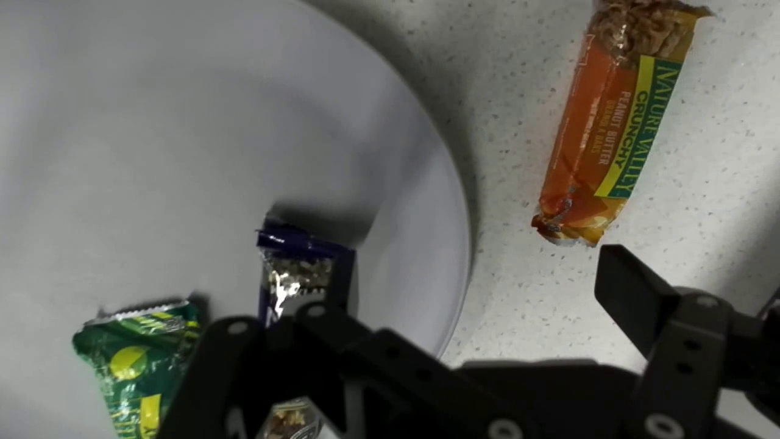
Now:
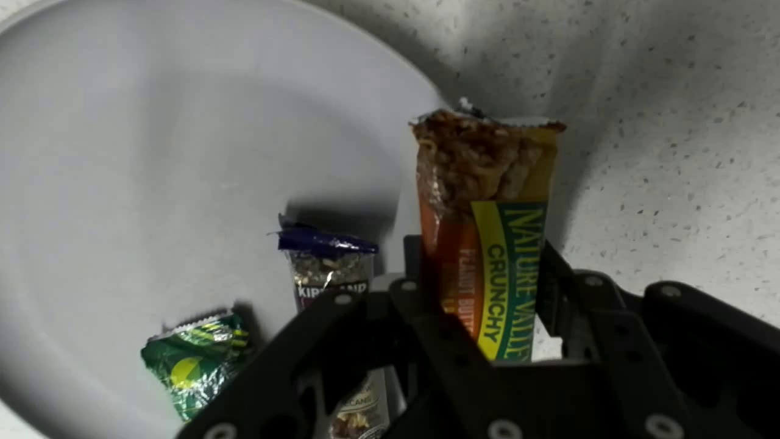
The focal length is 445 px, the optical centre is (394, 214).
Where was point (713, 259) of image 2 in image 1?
[595, 296]
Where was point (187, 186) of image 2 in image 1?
[173, 169]
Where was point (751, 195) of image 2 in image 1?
hidden
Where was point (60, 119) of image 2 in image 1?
[44, 72]
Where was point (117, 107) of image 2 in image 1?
[119, 76]
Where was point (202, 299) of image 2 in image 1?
[154, 287]
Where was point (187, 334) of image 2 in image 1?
[132, 322]
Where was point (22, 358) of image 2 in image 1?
out of view
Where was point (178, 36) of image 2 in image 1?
[212, 25]
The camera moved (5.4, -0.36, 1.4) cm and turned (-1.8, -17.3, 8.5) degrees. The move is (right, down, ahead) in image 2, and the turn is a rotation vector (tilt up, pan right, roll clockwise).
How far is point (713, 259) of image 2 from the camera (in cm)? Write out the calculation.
Same point in image 1: (595, 296)
Lens distortion: small
Corrected for the turn = (595, 296) rotated by (1.8, 17.3, -8.5) degrees = (799, 250)
Shift in x = 799 - 713 = 86 px
Pixels from centre = 799 - 394 = 405 px
Depth = (focal length * move right - pixels from centre * move ahead) / shift = (445 * 5.4 - 405 * 1.4) / 86 = (2403 - 567) / 86 = 1836 / 86 = 21.3 cm
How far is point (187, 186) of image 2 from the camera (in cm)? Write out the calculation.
Same point in image 1: (173, 169)
Lens distortion: small
Corrected for the turn = (173, 169) rotated by (1.8, 17.3, -8.5) degrees = (317, 180)
Shift in x = 317 - 187 = 130 px
Pixels from centre = 317 - 394 = -77 px
Depth = (focal length * move right - pixels from centre * move ahead) / shift = (445 * 5.4 - (-77) * 1.4) / 130 = (2403 - (-107.8)) / 130 = 2510.8 / 130 = 19.3 cm
